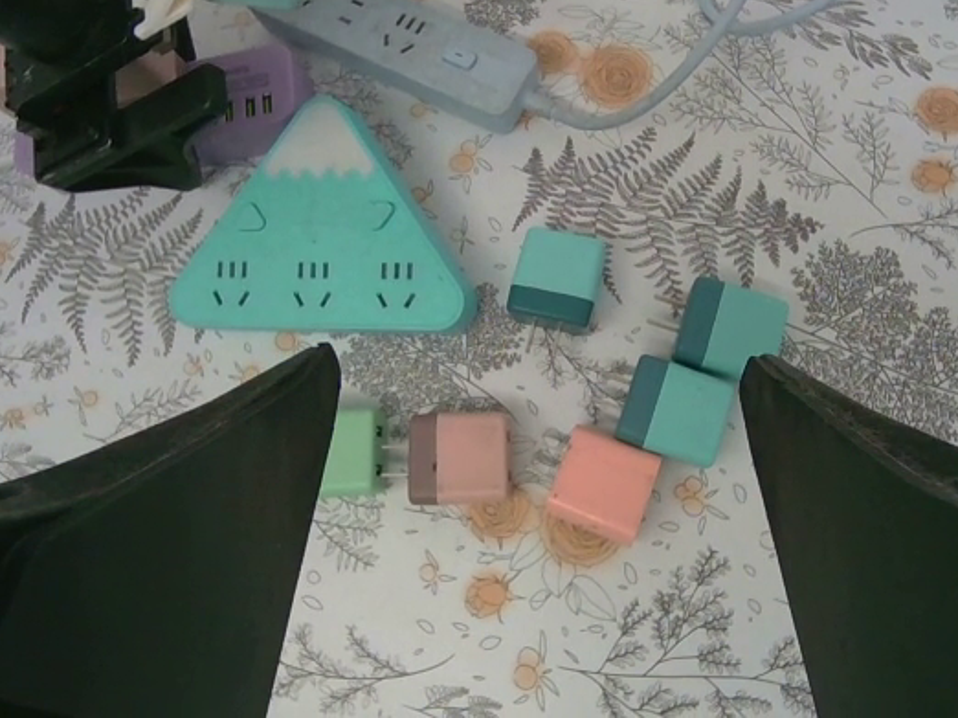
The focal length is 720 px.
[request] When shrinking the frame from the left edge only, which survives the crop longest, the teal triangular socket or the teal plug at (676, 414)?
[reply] the teal plug
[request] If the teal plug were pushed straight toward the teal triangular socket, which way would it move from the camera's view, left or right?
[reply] left
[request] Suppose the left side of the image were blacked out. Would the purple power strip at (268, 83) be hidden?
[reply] yes
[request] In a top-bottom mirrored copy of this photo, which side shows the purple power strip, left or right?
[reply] left
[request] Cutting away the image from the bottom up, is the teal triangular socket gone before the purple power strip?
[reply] yes
